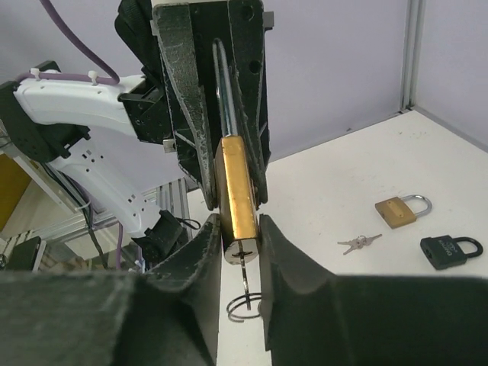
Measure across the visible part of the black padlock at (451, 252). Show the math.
Physical span ≈ 5.1 cm
Opposite edges: (450, 237), (453, 266)
Apparent span = √((453 - 450)² + (266 - 237)²) = 29 px
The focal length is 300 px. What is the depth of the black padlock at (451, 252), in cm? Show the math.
Distance = focal length · physical span / apparent span = 300 · 5.1 / 29 = 52.8 cm
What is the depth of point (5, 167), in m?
2.539
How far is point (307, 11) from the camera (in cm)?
70.1
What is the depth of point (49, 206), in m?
2.399
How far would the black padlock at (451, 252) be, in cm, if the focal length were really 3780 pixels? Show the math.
Distance = focal length · physical span / apparent span = 3780 · 5.1 / 29 = 664.8 cm
